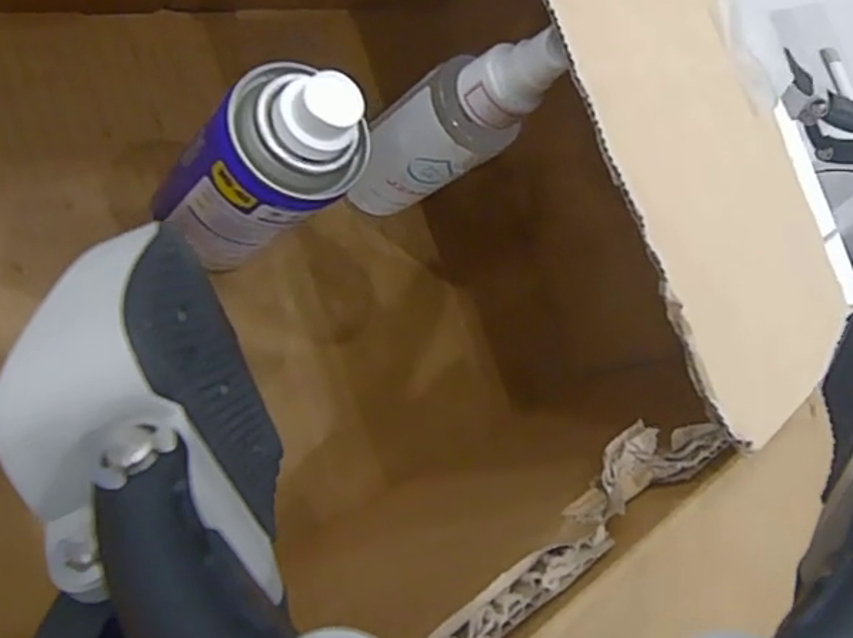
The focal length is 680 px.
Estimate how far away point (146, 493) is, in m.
0.07
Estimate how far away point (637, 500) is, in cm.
18.2
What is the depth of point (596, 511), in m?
0.17
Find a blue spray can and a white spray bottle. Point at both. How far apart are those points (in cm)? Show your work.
Blue spray can: pixel (283, 147), depth ≈ 19.0 cm
White spray bottle: pixel (462, 116), depth ≈ 24.1 cm
Difference across the image ≈ 4.9 cm
Depth difference = 24.1 - 19.0 = 5.1 cm
Total distance = √(difference across the image² + depth difference²) = √(4.9² + 5.1²) = 7.1 cm
